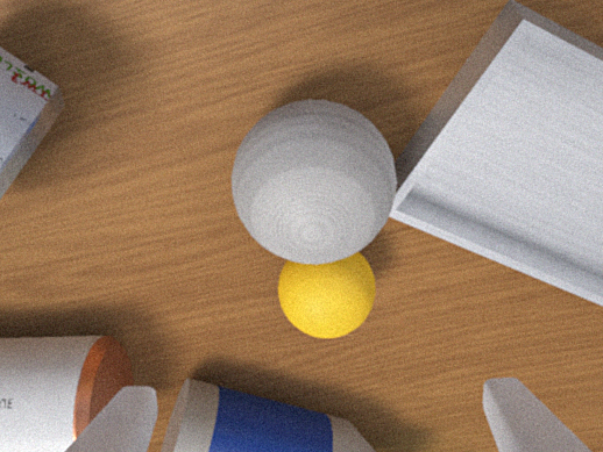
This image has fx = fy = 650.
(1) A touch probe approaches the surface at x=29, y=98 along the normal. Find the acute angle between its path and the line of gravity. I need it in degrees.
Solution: roughly 90°
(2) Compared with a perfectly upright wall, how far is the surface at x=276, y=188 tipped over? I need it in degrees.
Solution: roughly 54°
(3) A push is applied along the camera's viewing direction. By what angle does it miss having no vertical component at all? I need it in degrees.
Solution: roughly 50°
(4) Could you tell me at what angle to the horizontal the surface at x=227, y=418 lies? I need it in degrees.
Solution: roughly 86°
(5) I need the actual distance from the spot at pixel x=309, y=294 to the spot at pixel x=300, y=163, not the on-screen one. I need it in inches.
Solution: roughly 3 inches
